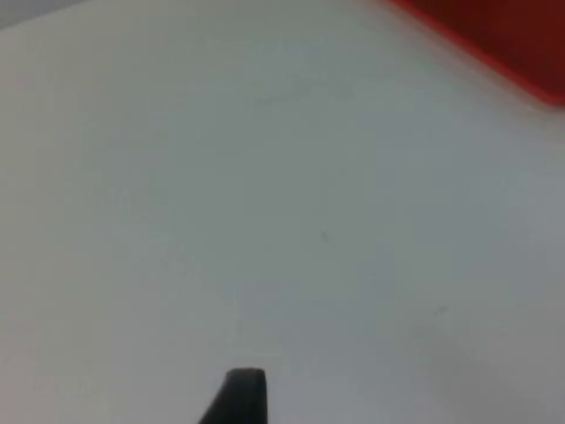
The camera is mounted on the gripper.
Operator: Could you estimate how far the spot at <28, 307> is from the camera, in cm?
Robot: 48.6 centimeters
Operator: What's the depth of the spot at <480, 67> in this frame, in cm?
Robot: 60.7 centimeters
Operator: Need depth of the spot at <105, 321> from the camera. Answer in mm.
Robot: 473 millimeters
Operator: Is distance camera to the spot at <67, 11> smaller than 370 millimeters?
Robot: no
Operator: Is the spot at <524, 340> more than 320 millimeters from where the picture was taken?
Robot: yes
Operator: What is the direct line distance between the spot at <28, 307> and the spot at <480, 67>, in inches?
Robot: 15.7 inches
